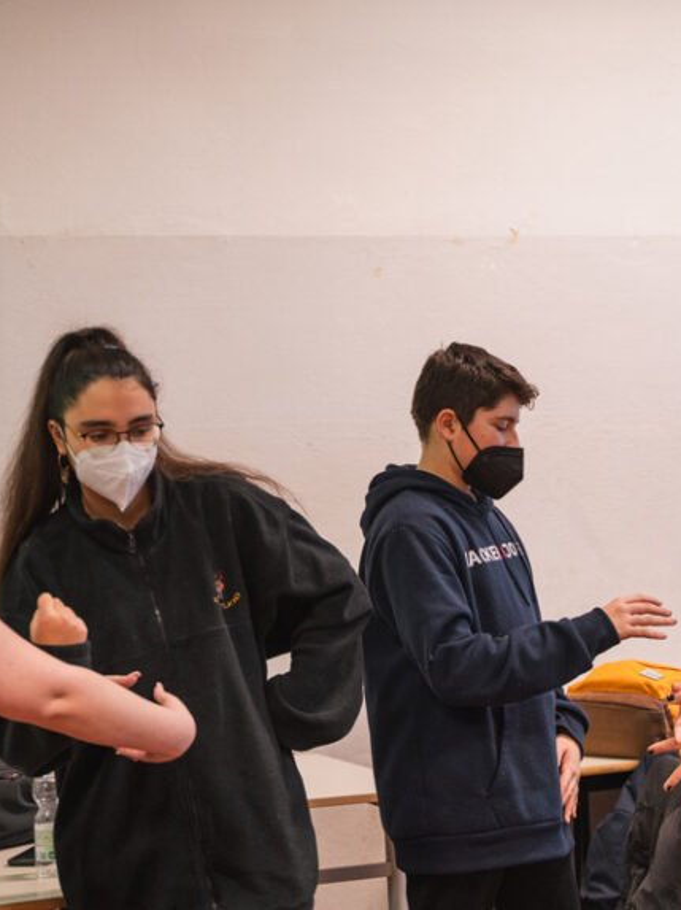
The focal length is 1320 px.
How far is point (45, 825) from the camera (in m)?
2.725
